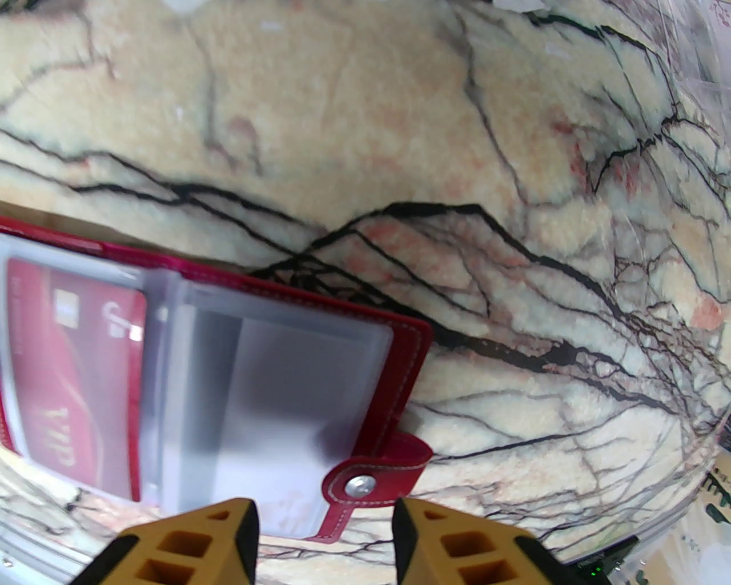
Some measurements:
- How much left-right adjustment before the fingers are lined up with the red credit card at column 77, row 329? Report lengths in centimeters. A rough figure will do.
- Left: 8 centimetres
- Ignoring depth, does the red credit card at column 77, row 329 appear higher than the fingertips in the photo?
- Yes
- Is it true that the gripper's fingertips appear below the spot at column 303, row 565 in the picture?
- No
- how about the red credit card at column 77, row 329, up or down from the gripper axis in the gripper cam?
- Up
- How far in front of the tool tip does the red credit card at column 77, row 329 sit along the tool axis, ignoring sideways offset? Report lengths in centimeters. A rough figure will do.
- Approximately 2 centimetres
